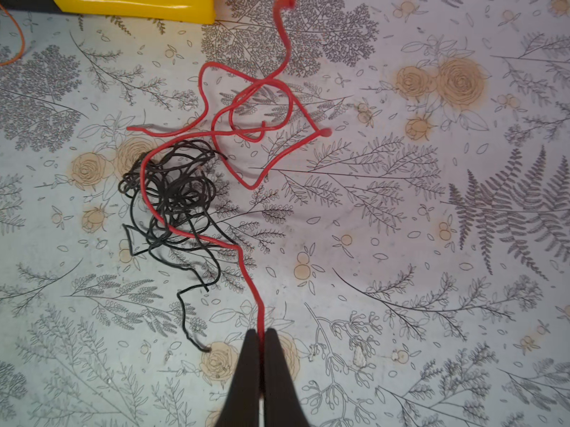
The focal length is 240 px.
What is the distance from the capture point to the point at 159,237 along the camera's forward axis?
181mm

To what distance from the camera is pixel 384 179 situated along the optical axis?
205mm

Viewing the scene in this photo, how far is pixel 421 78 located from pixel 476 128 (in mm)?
60

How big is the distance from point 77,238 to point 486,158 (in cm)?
33.9

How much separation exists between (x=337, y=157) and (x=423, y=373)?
0.546 ft

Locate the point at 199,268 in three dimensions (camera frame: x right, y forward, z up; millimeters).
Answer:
(-68, 183, -40)

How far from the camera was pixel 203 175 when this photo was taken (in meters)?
0.19

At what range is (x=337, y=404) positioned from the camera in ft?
0.60

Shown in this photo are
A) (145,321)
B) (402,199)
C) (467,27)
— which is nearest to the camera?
(145,321)

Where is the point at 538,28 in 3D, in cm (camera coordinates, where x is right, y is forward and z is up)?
(22.3, 23.2, 15.4)

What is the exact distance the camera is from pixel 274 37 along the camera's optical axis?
208 mm

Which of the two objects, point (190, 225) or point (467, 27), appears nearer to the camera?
point (190, 225)

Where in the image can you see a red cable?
[260, 317]

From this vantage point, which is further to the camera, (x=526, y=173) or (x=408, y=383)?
(x=526, y=173)

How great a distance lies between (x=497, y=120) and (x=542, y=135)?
38 millimetres

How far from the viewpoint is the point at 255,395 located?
6.4 cm

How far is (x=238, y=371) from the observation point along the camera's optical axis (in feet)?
0.24

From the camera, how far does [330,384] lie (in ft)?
0.61
